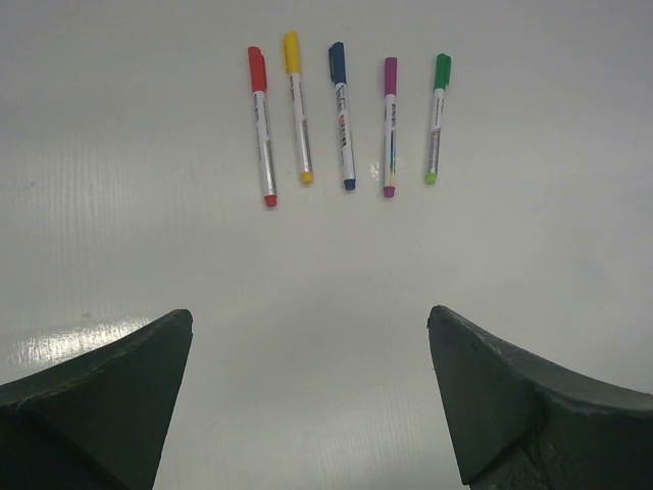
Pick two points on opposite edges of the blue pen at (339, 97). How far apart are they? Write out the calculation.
Actual span ≈ 14.0 cm
Edges: (335, 43), (348, 190)
Apparent span = sqrt((348 - 335)^2 + (190 - 43)^2) = 148 px
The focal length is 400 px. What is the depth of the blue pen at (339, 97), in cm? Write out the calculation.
Distance from the camera = focal length * actual span / apparent span = 400 * 14.0 / 148 = 37.8 cm
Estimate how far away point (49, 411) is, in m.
0.07
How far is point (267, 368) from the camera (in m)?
0.31
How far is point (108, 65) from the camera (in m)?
0.31
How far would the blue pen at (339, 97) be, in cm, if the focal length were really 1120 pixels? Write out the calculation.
Distance from the camera = focal length * actual span / apparent span = 1120 * 14.0 / 148 = 105.9 cm
